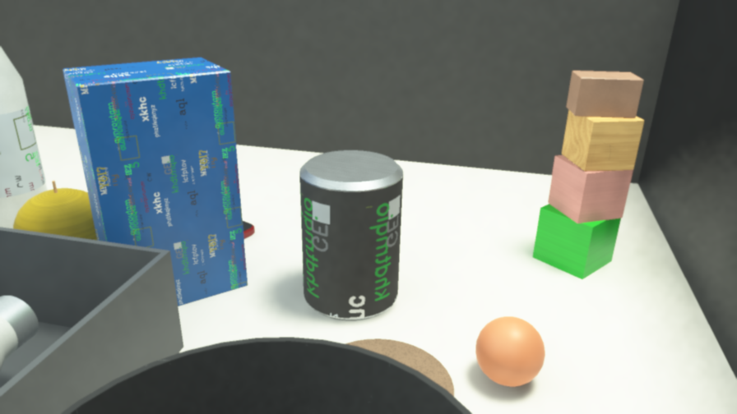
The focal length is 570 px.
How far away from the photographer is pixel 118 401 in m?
0.223

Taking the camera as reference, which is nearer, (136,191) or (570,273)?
(136,191)

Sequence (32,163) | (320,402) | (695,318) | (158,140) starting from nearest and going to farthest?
(320,402), (158,140), (695,318), (32,163)

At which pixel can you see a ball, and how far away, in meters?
(510, 351), 0.338 meters

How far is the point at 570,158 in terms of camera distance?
471mm

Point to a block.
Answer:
[604, 94]

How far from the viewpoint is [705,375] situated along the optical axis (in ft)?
1.221

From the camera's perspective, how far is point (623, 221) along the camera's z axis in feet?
1.918

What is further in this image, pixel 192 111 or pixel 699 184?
pixel 699 184

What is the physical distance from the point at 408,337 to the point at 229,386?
0.177m

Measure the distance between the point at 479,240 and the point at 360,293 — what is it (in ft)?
0.579

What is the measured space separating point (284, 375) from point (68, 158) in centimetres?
60.1

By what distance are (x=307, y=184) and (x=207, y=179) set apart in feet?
0.253

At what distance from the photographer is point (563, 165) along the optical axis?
47.5 cm

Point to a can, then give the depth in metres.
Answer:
[350,232], 0.386 metres

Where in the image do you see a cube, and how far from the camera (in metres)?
[588, 191], 0.454 metres

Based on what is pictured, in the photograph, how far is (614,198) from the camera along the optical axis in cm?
46.4

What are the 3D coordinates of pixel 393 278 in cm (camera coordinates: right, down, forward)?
(1.9, 5.3, 42.2)

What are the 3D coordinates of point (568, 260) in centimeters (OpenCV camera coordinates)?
(17.0, 4.6, 48.4)

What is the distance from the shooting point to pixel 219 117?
397 millimetres

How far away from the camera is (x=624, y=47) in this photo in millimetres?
625
